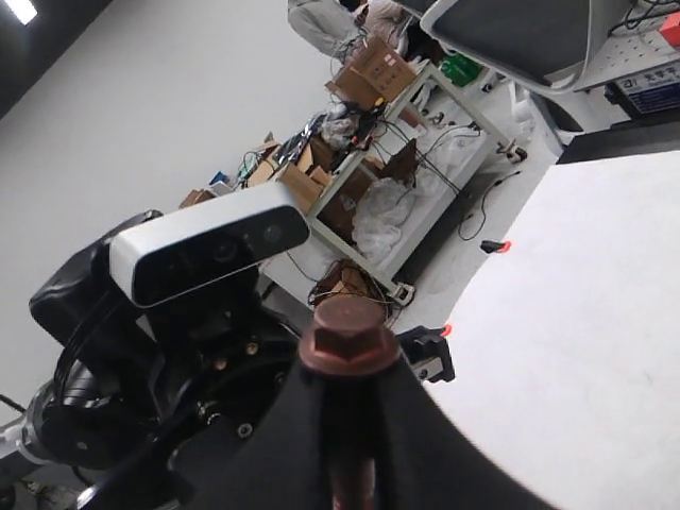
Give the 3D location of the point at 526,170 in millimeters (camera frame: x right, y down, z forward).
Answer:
(928, -314, 2649)

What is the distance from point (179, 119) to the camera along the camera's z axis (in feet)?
12.001

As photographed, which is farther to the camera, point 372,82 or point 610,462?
point 372,82

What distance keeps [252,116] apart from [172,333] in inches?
145.00

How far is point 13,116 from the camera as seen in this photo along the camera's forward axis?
11.252ft

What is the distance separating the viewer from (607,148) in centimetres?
73.7

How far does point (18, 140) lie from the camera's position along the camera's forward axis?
3446mm

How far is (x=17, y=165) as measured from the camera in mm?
3445

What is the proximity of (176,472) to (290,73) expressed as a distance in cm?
382.2

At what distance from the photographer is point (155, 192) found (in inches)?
143.46

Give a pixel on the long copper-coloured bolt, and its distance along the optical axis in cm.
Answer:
(350, 338), 9.6 cm

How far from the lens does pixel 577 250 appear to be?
0.641 m

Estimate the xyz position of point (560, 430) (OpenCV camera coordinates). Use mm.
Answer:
(206, 188, 497)

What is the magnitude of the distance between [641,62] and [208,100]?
334.6 centimetres

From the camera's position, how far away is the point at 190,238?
0.195m

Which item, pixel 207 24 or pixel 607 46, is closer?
pixel 607 46

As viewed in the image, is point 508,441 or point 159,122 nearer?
point 508,441

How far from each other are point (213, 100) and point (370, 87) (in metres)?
1.509
